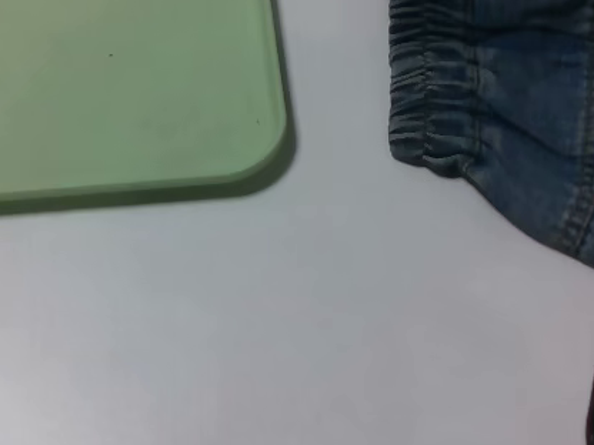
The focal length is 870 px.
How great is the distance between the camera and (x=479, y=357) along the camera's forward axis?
1.212 feet

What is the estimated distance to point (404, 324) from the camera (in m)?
0.375

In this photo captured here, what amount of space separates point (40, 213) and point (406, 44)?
7.82 inches

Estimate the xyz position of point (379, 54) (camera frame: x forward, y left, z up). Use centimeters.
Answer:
(44.3, -4.2, 8.6)

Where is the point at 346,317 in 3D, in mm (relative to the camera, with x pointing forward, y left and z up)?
(374, -21, -40)

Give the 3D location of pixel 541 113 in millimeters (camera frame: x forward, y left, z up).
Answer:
(425, -117, 53)

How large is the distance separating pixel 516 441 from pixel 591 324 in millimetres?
63

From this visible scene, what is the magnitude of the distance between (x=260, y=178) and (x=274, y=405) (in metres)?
0.107

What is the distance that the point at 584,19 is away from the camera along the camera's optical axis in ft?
1.473

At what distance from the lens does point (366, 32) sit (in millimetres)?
450

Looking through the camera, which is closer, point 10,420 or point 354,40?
point 10,420

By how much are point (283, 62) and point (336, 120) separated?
4.4 cm

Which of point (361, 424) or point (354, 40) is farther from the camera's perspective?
point (354, 40)

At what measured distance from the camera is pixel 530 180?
0.408 metres

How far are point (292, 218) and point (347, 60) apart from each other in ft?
0.317

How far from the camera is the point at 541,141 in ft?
1.370

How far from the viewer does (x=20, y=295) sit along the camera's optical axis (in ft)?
1.219

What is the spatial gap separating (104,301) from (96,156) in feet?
0.242

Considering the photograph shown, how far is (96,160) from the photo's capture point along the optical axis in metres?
0.403

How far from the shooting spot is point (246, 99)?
423mm
